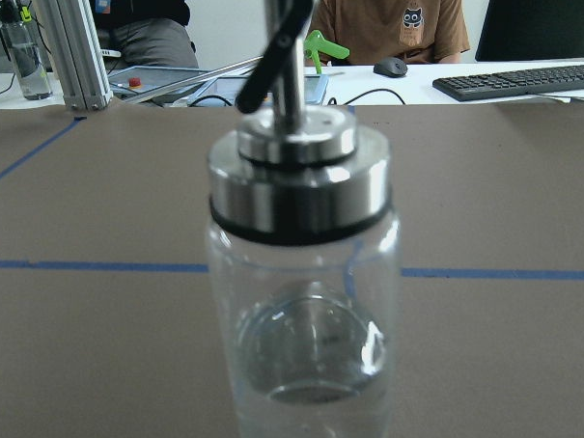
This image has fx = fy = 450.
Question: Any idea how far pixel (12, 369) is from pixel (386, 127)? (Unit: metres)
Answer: approximately 0.483m

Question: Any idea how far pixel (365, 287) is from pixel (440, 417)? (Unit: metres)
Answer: approximately 0.119m

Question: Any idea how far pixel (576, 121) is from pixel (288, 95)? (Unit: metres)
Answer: approximately 0.605m

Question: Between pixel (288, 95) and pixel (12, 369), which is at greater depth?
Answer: pixel (12, 369)

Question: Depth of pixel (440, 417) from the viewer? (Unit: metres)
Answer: approximately 0.232m

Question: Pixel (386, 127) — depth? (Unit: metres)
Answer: approximately 0.590m

